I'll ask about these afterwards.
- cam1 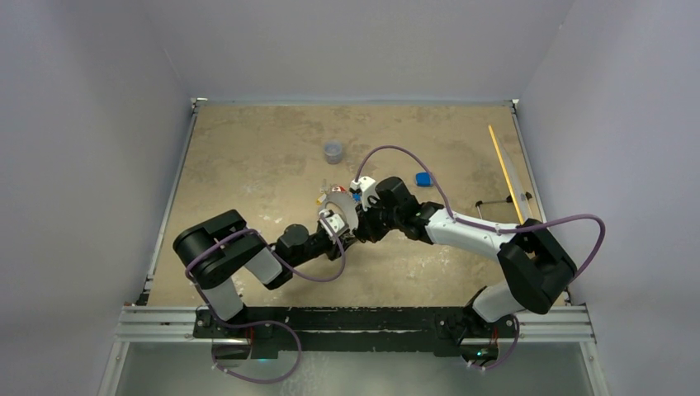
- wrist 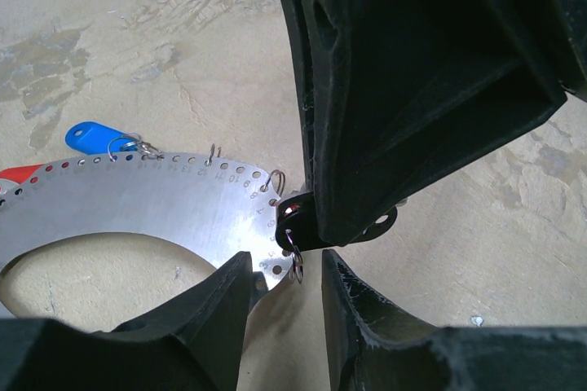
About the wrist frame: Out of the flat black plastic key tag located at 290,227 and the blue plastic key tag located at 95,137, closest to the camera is the flat black plastic key tag.
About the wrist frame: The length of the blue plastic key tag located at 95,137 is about 0.035 metres.
